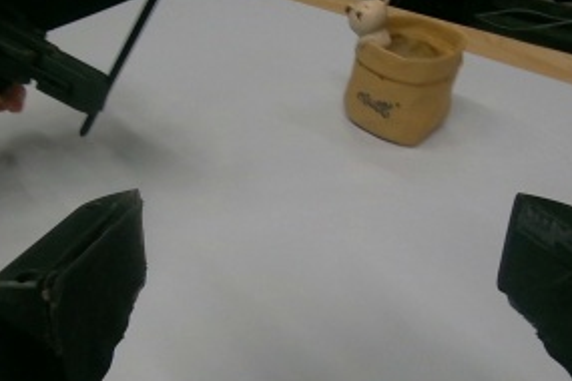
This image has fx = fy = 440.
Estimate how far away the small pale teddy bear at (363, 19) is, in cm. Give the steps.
Real size ≈ 2.5 cm
Edge pixels: (350, 20), (386, 18)
Size in the image = √((386 − 350)² + (20 − 18)²) = 36 px
Depth = focal length × real size / size in the image = 440 × 2.5 / 36 = 30.6 cm
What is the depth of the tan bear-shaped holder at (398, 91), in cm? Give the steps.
Real size ≈ 10.0 cm
Edge pixels: (387, 139), (418, 16)
Size in the image = √((418 − 387)² + (139 − 16)²) = 127 px
Depth = focal length × real size / size in the image = 440 × 10.0 / 127 = 34.6 cm
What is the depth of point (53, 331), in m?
0.064
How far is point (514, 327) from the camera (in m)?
0.236
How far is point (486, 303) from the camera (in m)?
0.247
